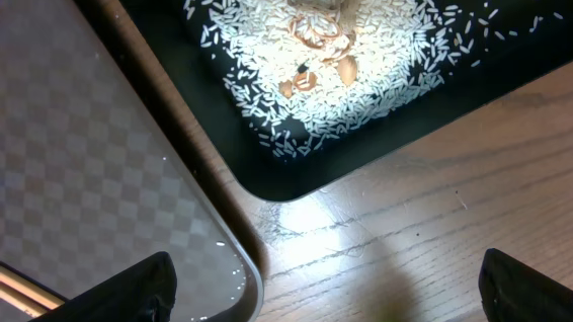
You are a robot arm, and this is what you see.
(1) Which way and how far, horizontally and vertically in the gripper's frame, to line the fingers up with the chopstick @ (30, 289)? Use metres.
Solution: Left by 0.217 m, down by 0.118 m.
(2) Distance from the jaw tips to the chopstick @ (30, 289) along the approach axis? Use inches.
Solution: 4.2 in.
